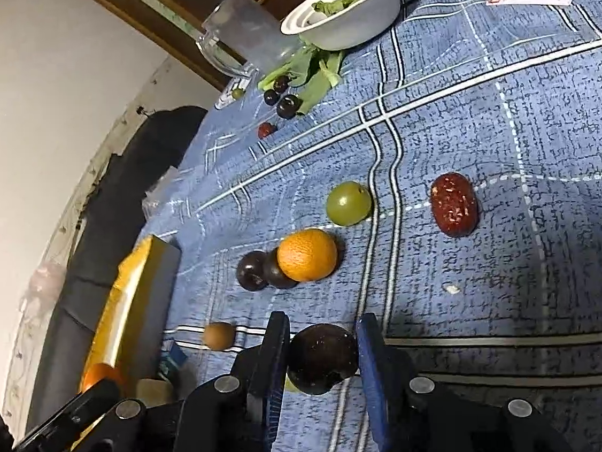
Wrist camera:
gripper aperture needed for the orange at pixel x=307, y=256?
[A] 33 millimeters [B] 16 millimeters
A
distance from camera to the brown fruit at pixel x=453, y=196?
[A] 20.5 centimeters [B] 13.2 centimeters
B
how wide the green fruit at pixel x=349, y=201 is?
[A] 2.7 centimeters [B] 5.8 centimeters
A
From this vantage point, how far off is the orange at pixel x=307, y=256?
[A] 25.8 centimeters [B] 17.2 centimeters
B
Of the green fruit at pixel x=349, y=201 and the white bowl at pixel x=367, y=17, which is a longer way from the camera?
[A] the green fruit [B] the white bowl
B
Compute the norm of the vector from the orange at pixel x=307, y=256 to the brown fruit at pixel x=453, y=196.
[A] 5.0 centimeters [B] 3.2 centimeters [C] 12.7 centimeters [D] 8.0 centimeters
D
